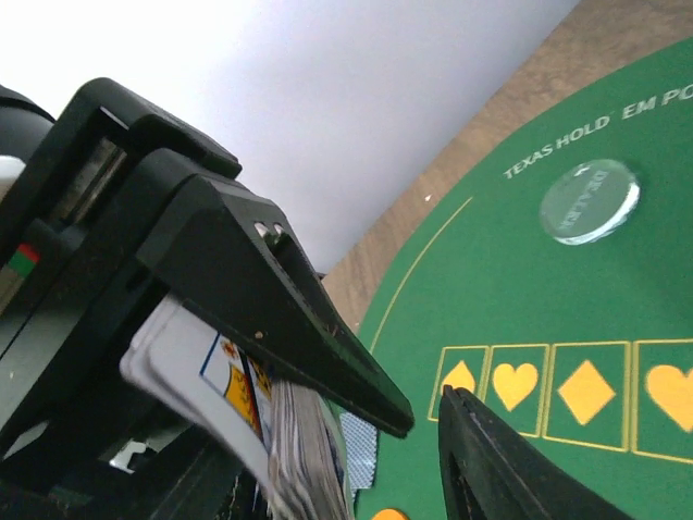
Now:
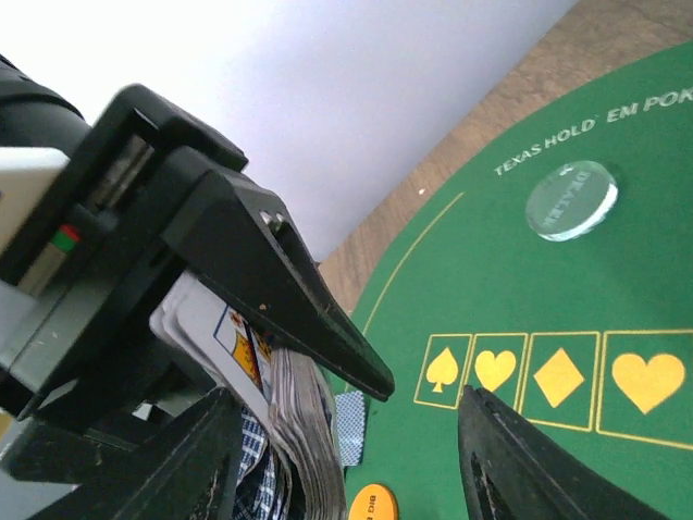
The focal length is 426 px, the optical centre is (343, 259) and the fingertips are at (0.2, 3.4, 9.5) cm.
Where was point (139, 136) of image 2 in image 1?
[108, 138]
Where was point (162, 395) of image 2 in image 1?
[150, 432]
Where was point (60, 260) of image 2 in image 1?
[17, 286]
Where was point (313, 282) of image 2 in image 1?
[318, 301]
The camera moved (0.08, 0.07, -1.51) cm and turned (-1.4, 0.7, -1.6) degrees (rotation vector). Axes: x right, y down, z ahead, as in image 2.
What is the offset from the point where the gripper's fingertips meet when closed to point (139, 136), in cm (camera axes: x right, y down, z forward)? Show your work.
In image 1: (108, 138)
Lens distortion: small
With the camera's turn undone = (108, 138) rotated by (1.4, -0.7, 1.6) degrees = (103, 119)
Shift in x = 103 − 139 = -36 px
Pixels from centre = 103 − 343 = -240 px
Depth = (focal length × move right − pixels from centre × move ahead) / shift = (426 × 0.08 − (-240) × (-1.51)) / (-36) = (34.08 − 362.4) / (-36) = -328.32 / (-36) = 9.1 cm
Right of the camera = (x − centre x) × depth / focal length = (139 − 343) × 9.1 / 426 = -4.4 cm
Down from the camera = (y − centre y) × depth / focal length = (136 − 259) × 9.1 / 426 = -2.6 cm
Offset = (right, down, depth) − fingertips = (-4.4, -2.6, 9.1) − (0.2, 3.4, 9.5) = (-4.6, -6.0, -0.4) cm
If I closed now, would that point be between the fingertips? no
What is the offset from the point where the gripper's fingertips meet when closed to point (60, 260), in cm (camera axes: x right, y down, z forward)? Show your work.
In image 1: (17, 286)
Lens distortion: small
With the camera's turn undone = (17, 286) rotated by (1.4, -0.7, 1.6) degrees = (9, 267)
Shift in x = 9 − 60 = -51 px
Pixels from centre = 9 − 343 = -334 px
Depth = (focal length × move right − pixels from centre × move ahead) / shift = (426 × 0.08 − (-334) × (-1.51)) / (-51) = (34.08 − 504.34) / (-51) = -470.26 / (-51) = 9.2 cm
Right of the camera = (x − centre x) × depth / focal length = (60 − 343) × 9.2 / 426 = -6.1 cm
Down from the camera = (y − centre y) × depth / focal length = (260 − 259) × 9.2 / 426 = 0.0 cm
Offset = (right, down, depth) − fingertips = (-6.1, 0.0, 9.2) − (0.2, 3.4, 9.5) = (-6.3, -3.4, -0.3) cm
If I closed now, would that point be between the fingertips? no
